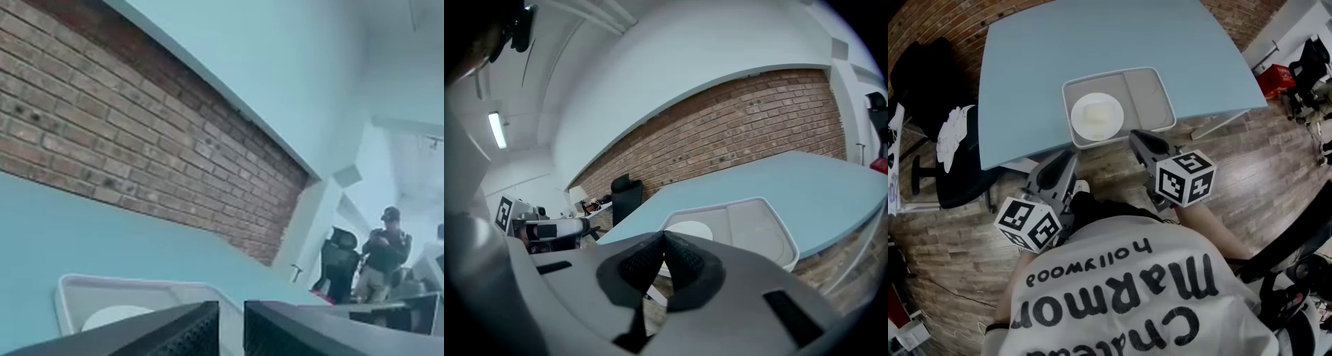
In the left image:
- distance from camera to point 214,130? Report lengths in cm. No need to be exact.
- Approximately 122 cm.
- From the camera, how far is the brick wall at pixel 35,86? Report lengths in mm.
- Approximately 656 mm.
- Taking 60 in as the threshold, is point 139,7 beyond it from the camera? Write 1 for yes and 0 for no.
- 0
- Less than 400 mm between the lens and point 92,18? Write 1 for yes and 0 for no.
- 0
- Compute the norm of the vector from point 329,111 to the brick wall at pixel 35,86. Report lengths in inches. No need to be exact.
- Approximately 73 in.
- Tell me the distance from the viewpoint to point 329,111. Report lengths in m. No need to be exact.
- Approximately 1.77 m.
